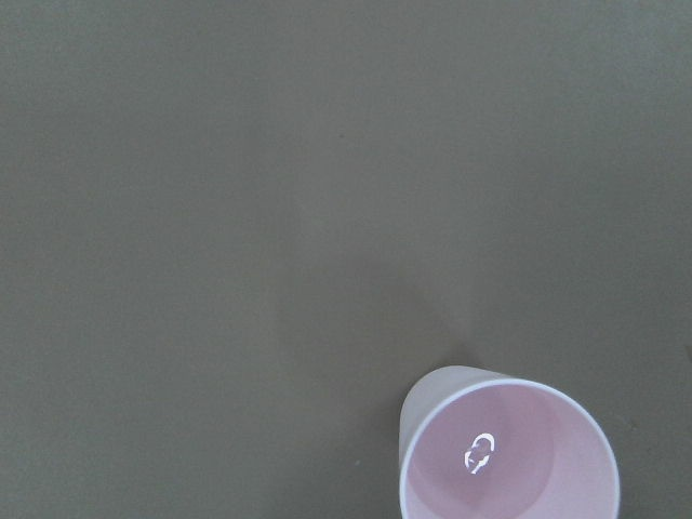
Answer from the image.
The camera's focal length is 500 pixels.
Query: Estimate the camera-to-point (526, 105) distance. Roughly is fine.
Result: From the viewpoint of this photo, point (526, 105) is 0.26 meters away.
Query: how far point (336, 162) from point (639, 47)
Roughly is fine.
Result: The direct distance between point (336, 162) and point (639, 47) works out to 0.17 meters.
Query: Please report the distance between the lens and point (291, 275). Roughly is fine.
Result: Point (291, 275) lies at roughly 0.25 meters from the camera.
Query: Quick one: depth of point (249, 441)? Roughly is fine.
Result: The camera sees point (249, 441) at a depth of 0.25 meters.
